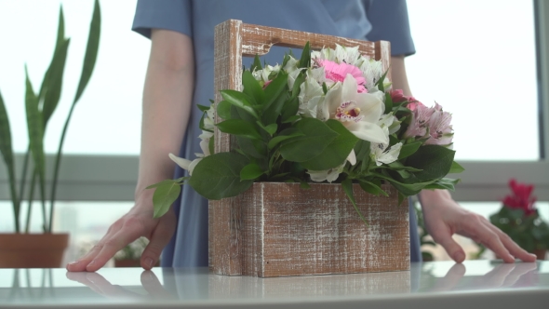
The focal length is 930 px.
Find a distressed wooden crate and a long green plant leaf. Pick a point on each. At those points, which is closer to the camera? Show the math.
Distressed wooden crate: at (290, 208), depth: about 104.1 cm
Long green plant leaf: at (36, 141), depth: about 204.2 cm
Comparison: 104.1 < 204.2
Closer to the camera: distressed wooden crate
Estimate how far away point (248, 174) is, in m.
1.01
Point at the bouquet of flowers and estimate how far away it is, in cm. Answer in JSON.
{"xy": [320, 130], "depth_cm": 97.5}
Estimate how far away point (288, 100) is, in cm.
100.6
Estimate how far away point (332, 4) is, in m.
1.40
